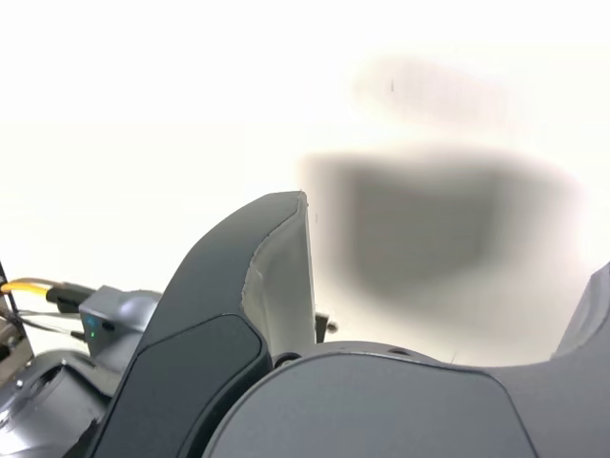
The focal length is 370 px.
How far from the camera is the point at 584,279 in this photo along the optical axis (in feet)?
0.687

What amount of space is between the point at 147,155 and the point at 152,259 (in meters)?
0.086

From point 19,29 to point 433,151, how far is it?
0.249 metres

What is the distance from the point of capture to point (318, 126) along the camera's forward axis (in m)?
0.205

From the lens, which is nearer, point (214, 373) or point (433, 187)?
point (214, 373)

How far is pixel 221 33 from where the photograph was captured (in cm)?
19.1

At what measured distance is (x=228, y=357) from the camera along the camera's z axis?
6.7cm

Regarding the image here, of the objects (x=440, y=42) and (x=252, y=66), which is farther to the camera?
(x=252, y=66)

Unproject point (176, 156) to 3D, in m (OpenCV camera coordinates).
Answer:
(-0.079, -0.046, 0.235)

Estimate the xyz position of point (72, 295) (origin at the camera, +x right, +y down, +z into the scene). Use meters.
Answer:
(-0.195, 0.056, 0.313)

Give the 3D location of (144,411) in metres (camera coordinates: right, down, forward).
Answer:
(-0.026, 0.030, 0.061)

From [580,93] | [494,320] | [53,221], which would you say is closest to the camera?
[580,93]

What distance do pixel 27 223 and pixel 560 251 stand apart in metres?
0.381

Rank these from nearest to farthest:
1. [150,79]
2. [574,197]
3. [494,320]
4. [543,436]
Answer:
[543,436]
[574,197]
[150,79]
[494,320]

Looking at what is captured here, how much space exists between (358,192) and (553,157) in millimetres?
99

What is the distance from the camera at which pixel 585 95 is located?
0.552 ft

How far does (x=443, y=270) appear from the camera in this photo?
0.755 ft

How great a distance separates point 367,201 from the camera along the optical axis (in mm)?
220

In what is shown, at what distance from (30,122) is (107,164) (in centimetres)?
5.9

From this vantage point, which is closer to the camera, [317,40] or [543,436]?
[543,436]

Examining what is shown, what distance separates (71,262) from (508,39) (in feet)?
1.116

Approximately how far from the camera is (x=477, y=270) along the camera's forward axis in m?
0.224

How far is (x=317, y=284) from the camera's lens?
260 mm
